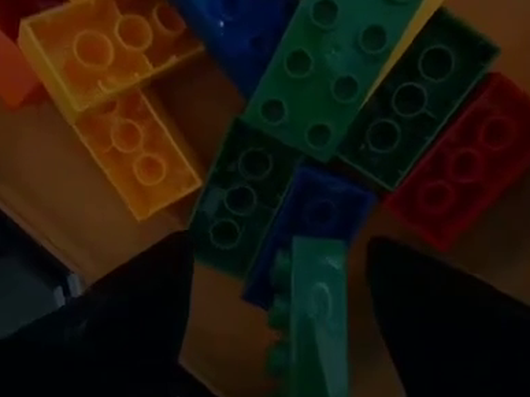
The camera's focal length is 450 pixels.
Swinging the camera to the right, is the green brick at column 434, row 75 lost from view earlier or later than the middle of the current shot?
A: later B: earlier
A
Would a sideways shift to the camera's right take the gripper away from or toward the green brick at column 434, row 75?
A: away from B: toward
B
